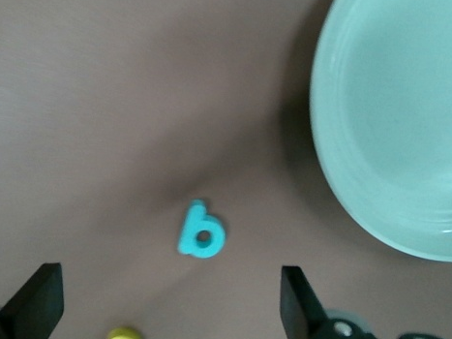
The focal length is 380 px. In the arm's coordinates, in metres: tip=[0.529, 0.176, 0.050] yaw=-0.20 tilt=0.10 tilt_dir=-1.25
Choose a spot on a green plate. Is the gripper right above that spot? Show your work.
Green plate: pixel (415, 89)
Where the gripper would land: (175, 219)
Offset right in the picture ≈ 0.136 m
Offset up in the picture ≈ 0.074 m
Picture right, in the arm's axes = (cos(yaw), sin(yaw)) = (cos(-0.20), sin(-0.20)) = (0.980, -0.199)
Picture up, in the arm's axes = (-sin(yaw), cos(yaw)) = (0.199, 0.980)
Move = offset right · picture right + offset up · picture up = 0.136 · (0.980, -0.199) + 0.074 · (0.199, 0.980) = (0.148, 0.045) m
Target = tip + move = (0.529, 0.176) + (0.148, 0.045) = (0.677, 0.221) m
Length of the move = √(0.148² + 0.045²) = 0.155 m
Lined up (within 0.02 m)? 0.155 ≥ 0.02, so no
